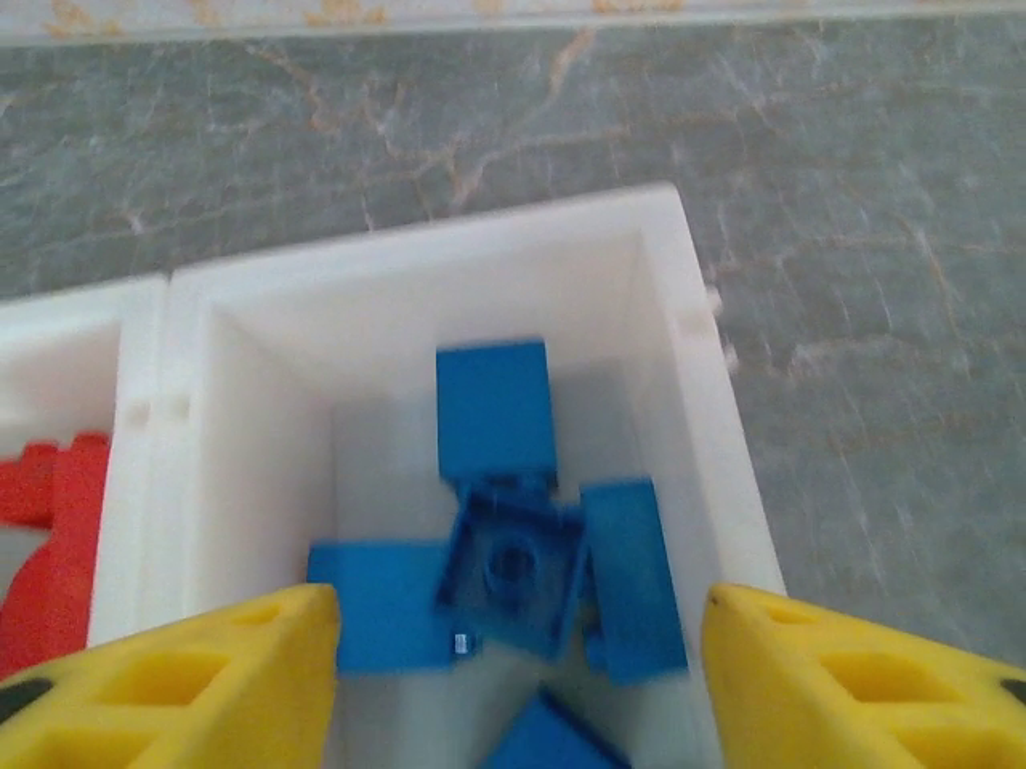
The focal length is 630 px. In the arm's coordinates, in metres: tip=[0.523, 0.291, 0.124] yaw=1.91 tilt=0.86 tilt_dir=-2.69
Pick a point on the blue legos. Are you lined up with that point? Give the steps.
Blue legos: at (494, 409)
Spot straight below the gripper: (554, 624)
Offset right in the picture ~ -0.015 m
Offset up in the picture ~ 0.056 m
Picture right, in the arm's axes = (cos(yaw), sin(yaw)) = (cos(1.91), sin(1.91)) = (-0.333, 0.943)
Picture up, in the arm's axes = (-sin(yaw), cos(yaw)) = (-0.943, -0.333)
Move = offset right * picture right + offset up * picture up = -0.015 * (-0.333, 0.943) + 0.056 * (-0.943, -0.333) = (-0.048, -0.033) m
New position = tip + move = (0.523, 0.291) + (-0.048, -0.033) = (0.475, 0.258) m
Length of the move = sqrt((-0.048)**2 + (-0.033)**2) = 0.058 m
Lined up (within 0.02 m)? 0.058 >= 0.02, so no
